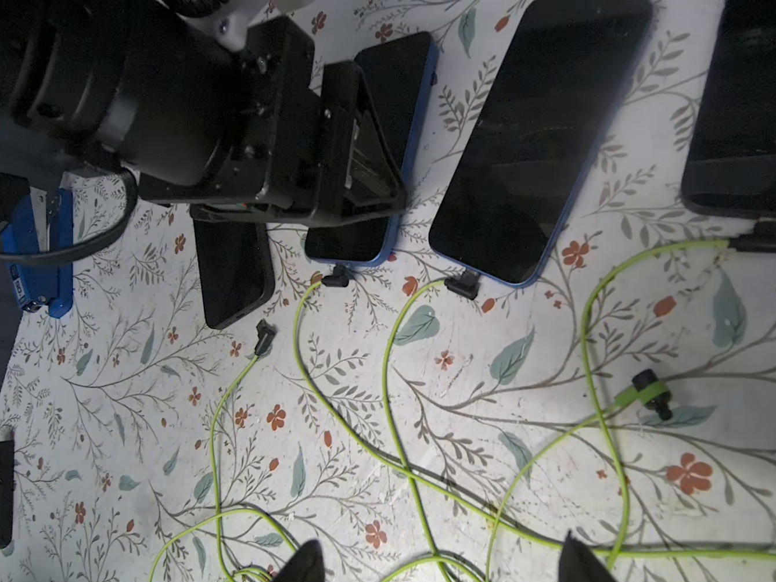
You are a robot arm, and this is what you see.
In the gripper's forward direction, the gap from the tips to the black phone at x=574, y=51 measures 19 cm.
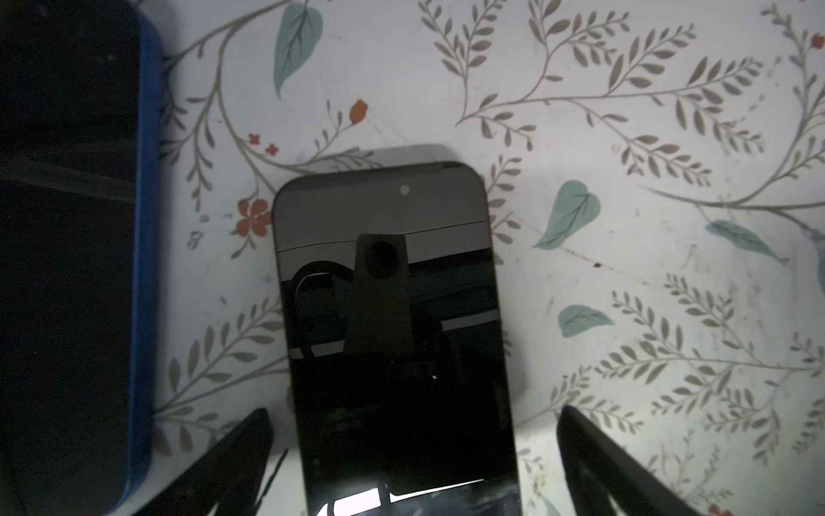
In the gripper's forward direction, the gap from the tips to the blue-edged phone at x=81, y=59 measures 4 cm.
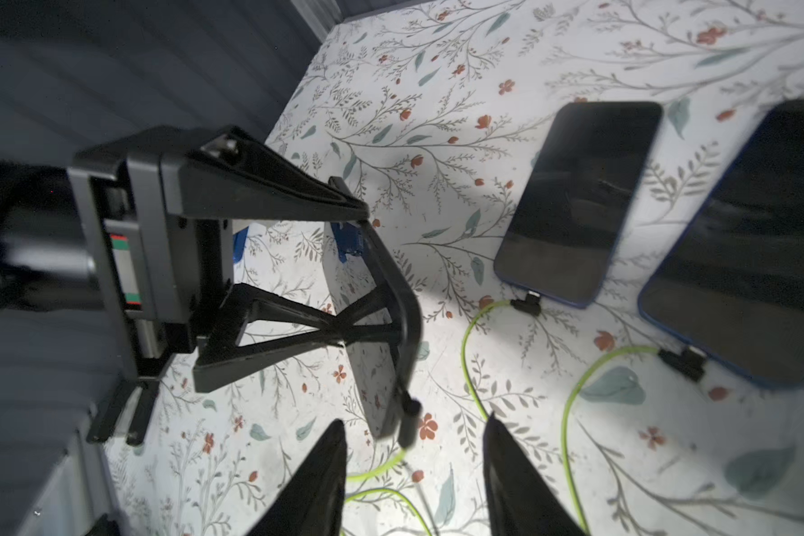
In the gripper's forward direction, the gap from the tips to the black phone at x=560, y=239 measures 14 cm.
